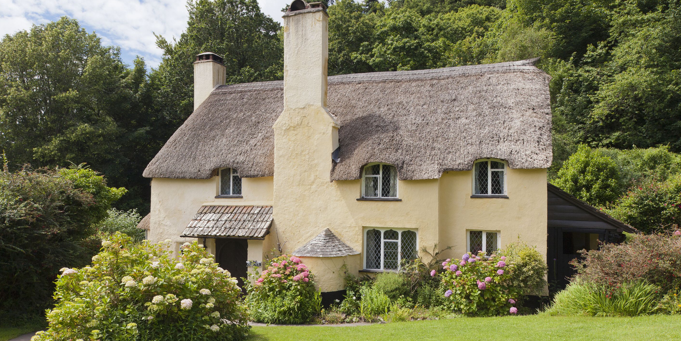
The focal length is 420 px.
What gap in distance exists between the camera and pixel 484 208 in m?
12.5

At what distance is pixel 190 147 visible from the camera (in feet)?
52.8

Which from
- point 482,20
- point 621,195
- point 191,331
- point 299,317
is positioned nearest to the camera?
point 191,331

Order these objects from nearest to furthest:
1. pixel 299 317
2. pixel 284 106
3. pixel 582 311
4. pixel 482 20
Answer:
pixel 582 311 < pixel 299 317 < pixel 284 106 < pixel 482 20

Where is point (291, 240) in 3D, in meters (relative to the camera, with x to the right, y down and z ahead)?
(-1.63, 2.31, 13.89)

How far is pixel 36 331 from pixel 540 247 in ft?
44.8

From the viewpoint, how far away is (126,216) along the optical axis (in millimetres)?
23141

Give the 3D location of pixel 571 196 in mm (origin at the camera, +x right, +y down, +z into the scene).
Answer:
(7254, 828, 13273)

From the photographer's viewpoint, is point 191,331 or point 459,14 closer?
point 191,331

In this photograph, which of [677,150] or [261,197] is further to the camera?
[677,150]

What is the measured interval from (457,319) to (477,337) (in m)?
2.18

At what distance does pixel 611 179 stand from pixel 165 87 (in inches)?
1081

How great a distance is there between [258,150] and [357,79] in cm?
475

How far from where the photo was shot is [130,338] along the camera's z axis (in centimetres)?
718

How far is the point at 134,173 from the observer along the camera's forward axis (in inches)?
1165

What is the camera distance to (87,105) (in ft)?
91.7

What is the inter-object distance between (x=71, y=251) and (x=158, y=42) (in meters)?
23.0

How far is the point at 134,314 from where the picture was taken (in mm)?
7336

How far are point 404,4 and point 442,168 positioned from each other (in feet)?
116

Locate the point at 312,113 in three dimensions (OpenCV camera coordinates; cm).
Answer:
(-92, -187, 1380)

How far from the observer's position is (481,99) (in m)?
13.8

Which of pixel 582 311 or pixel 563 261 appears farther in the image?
pixel 563 261

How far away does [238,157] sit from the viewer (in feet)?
49.4
